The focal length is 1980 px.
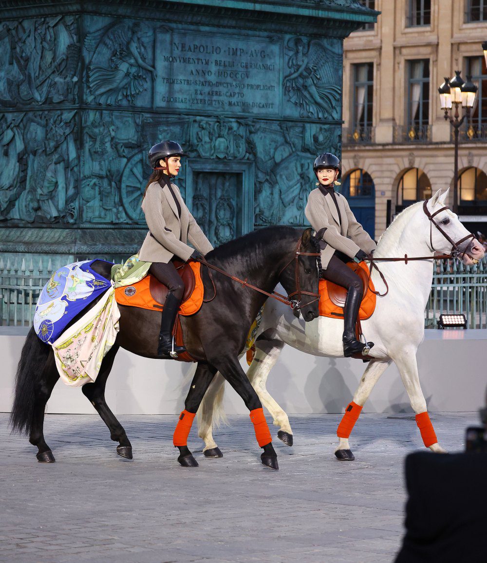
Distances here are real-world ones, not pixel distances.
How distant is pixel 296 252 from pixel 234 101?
14940mm

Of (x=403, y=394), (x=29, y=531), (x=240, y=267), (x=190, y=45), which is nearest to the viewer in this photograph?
(x=29, y=531)

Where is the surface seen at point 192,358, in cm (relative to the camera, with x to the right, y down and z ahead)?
(-40, 61, 1568)

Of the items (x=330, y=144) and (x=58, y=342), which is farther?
(x=330, y=144)

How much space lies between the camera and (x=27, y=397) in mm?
15999

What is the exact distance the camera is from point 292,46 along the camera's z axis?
30912mm

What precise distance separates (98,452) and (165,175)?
2463 mm

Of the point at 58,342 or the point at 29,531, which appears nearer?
the point at 29,531

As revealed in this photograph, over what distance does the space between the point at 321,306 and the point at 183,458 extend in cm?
175

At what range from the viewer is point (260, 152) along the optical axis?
3071 cm

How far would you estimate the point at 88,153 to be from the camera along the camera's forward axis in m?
28.2

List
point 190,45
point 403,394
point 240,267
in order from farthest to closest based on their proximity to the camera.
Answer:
point 190,45, point 403,394, point 240,267

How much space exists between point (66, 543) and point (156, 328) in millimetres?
5016

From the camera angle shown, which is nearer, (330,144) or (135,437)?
(135,437)

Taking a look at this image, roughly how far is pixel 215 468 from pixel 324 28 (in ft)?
55.4

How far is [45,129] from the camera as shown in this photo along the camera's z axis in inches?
1122

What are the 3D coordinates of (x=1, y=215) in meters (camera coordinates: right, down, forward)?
(-3.56, -0.97, 29.10)

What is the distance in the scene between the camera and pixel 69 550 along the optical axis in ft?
34.3

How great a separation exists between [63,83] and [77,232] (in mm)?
2142

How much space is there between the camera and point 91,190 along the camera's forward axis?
92.7 ft

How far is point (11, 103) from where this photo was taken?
95.6 ft

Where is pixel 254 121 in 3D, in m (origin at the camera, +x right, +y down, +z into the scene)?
(0.18, -2.46, 30.39)

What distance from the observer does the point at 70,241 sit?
91.0ft
